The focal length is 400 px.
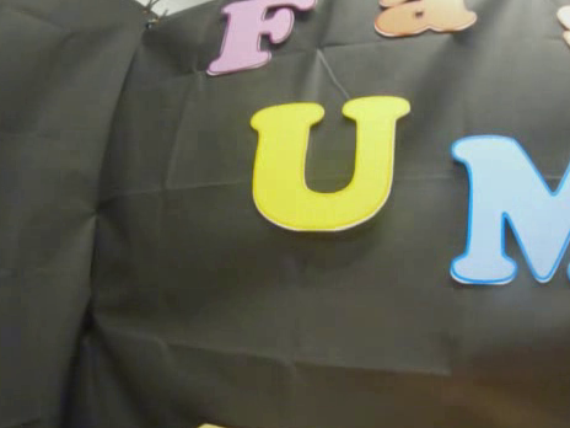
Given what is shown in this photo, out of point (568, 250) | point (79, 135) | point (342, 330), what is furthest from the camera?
point (79, 135)

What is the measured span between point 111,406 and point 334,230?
33.88 inches

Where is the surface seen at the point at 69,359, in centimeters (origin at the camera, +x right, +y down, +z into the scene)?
(-64.3, 41.5, 94.1)

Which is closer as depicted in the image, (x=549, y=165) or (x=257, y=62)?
(x=549, y=165)

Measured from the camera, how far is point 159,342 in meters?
0.906

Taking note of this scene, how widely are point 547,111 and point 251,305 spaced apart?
2.573 feet

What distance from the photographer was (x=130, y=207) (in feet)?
3.374

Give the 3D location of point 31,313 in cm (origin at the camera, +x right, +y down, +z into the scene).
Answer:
(-70.5, 24.0, 88.2)

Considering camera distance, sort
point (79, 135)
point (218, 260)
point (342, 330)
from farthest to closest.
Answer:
point (79, 135) → point (218, 260) → point (342, 330)

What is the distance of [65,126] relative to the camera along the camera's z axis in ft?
3.405

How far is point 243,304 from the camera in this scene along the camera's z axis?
830 millimetres

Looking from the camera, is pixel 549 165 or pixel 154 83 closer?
pixel 549 165

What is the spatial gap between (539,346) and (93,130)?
1327 millimetres

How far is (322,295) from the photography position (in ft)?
2.509

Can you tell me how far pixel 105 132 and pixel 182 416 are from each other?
3.187ft

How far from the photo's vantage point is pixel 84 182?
1.083 metres

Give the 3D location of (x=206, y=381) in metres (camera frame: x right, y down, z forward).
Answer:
(-0.198, 0.431, 0.834)

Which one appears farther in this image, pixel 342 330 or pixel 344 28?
pixel 344 28

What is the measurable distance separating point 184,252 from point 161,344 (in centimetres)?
26.7

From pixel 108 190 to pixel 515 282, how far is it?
1.067m

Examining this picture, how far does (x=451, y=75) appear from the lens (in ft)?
2.462

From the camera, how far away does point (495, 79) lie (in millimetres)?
709

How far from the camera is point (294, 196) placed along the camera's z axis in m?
0.834
